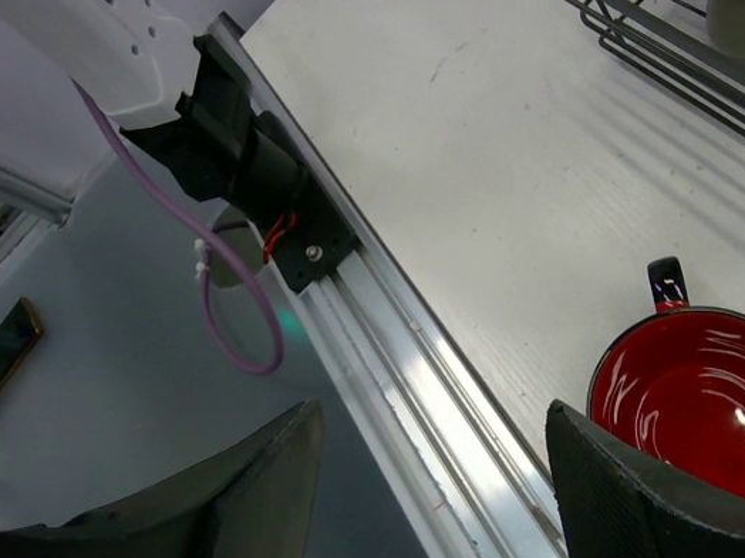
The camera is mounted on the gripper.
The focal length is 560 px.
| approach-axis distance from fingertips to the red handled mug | 3 inches |
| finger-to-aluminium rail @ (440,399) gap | 9 inches |
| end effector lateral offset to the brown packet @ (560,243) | no brown packet visible |
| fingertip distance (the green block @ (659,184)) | green block not visible |
